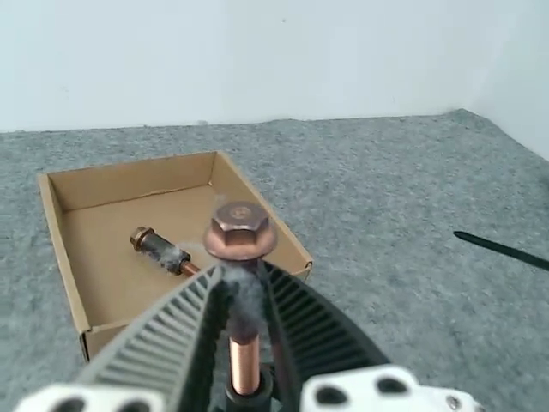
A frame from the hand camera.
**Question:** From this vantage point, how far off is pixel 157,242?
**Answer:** 33.4 cm

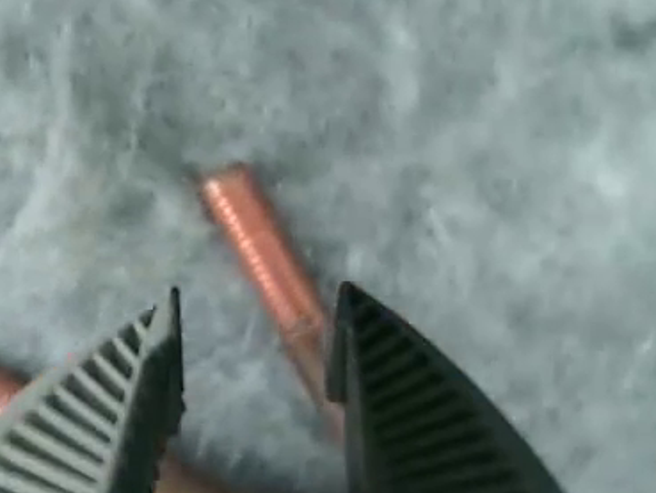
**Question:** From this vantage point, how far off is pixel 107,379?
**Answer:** 10.5 cm

